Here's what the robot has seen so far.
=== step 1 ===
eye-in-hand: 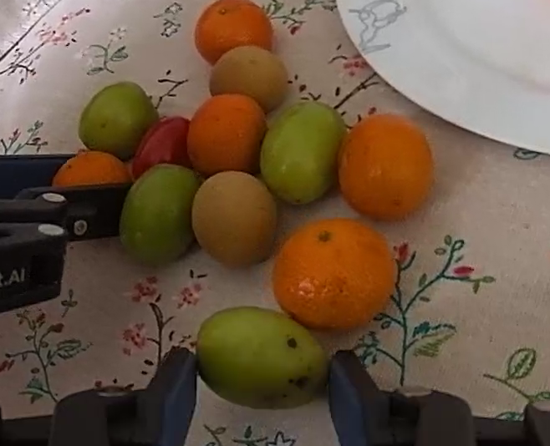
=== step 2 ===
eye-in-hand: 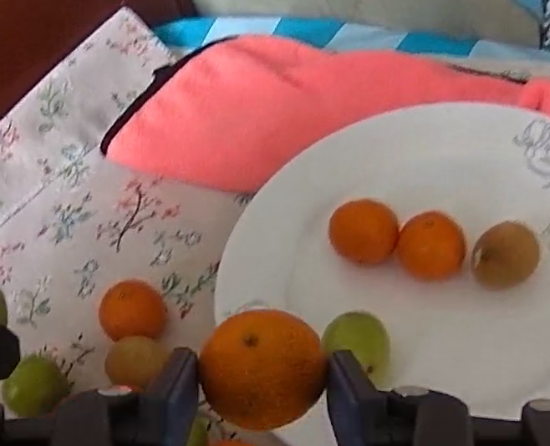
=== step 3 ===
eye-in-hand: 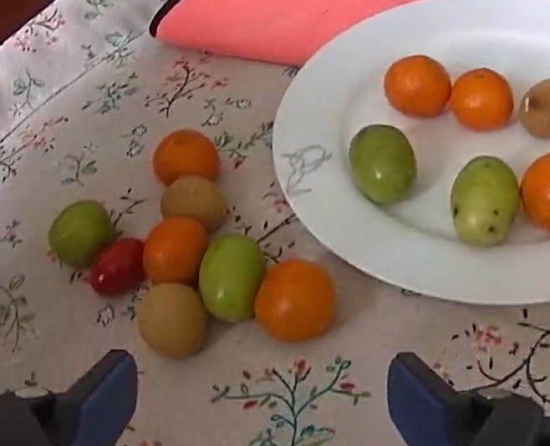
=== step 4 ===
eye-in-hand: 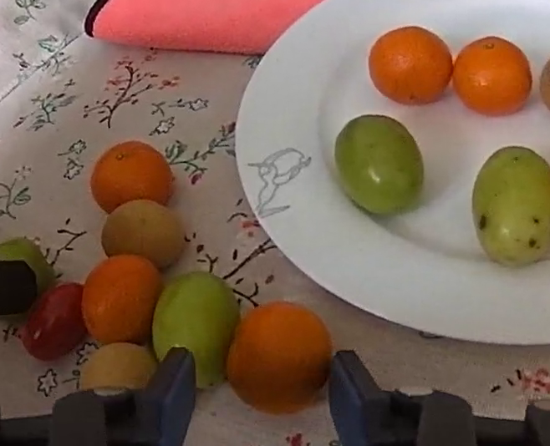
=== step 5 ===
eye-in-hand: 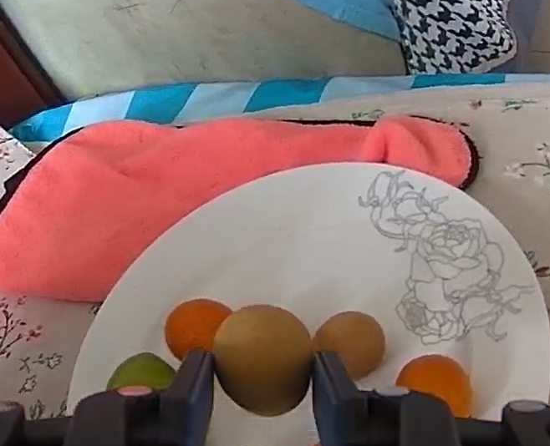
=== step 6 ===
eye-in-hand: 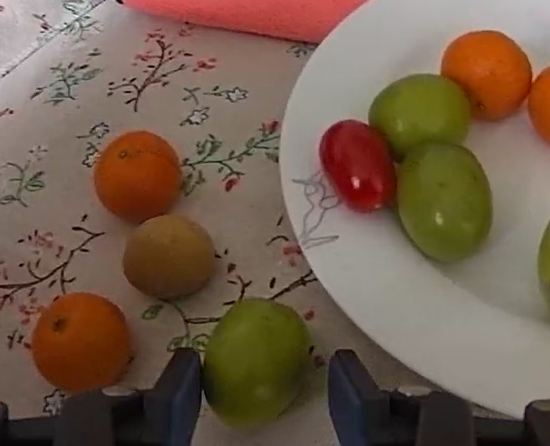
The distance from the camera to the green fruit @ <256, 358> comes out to 5.5 in.
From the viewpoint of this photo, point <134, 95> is 10.8 in away.
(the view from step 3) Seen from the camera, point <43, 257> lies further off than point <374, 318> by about 2.9 in.
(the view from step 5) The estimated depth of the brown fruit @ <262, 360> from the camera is 5.4 in.
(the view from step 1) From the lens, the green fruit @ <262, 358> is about 5.4 in away.
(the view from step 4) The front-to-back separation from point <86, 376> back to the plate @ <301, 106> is 2.5 in.
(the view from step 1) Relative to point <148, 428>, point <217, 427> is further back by 3.4 in.
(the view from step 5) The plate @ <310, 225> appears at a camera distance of 11.5 in.
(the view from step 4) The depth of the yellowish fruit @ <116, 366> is 7.1 in.
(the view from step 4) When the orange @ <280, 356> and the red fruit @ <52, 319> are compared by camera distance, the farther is the red fruit.
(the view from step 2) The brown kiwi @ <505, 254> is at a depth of 9.5 in.
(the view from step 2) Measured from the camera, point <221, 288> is 11.3 in away.
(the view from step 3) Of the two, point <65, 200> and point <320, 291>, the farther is point <65, 200>.
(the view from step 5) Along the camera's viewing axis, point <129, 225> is 12.9 in out.
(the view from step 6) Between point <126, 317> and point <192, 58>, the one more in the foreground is point <126, 317>.
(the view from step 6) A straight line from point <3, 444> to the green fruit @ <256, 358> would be 2.7 in long.
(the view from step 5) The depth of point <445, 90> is 13.1 in.
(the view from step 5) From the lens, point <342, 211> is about 11.3 in away.
